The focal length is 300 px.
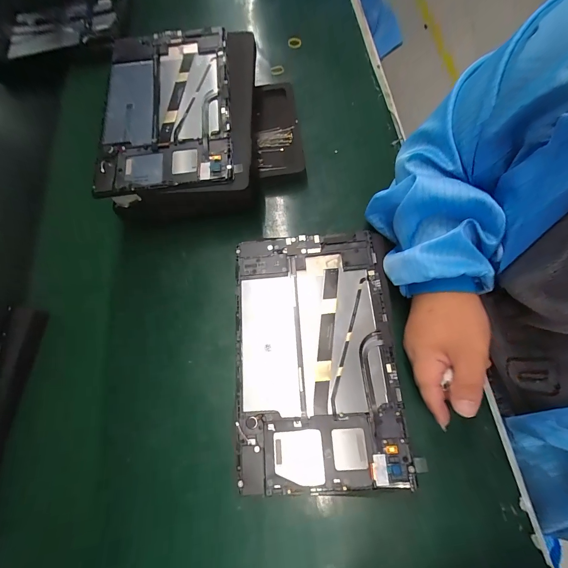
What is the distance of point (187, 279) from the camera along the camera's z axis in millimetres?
358

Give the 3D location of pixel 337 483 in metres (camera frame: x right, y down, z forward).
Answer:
(0.046, 0.169, 0.256)

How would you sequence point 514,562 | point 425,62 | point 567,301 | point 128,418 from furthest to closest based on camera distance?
1. point 425,62
2. point 128,418
3. point 514,562
4. point 567,301

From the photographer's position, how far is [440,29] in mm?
1255

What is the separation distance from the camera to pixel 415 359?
25.8 cm

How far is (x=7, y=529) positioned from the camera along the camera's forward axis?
0.928ft

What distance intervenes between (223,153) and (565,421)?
0.368 metres

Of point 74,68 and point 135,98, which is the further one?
point 74,68

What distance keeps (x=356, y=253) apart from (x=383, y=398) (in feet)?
0.471

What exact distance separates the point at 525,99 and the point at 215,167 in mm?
261

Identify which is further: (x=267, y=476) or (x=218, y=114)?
(x=218, y=114)

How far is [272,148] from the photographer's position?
1.318 feet

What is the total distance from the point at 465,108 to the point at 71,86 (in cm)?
64.6

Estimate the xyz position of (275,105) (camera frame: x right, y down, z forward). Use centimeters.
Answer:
(-1.2, -25.6, 43.4)

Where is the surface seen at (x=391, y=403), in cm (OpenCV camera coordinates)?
(9.7, 10.8, 27.1)

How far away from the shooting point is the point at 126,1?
629mm

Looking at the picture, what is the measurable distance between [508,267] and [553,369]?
0.082 m

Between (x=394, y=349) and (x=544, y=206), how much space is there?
0.157 m

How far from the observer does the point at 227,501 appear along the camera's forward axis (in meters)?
0.283

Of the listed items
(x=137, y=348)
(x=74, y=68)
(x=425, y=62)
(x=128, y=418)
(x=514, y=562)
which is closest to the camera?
(x=514, y=562)

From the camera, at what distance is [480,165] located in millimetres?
246

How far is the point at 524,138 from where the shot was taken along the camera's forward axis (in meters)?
0.204
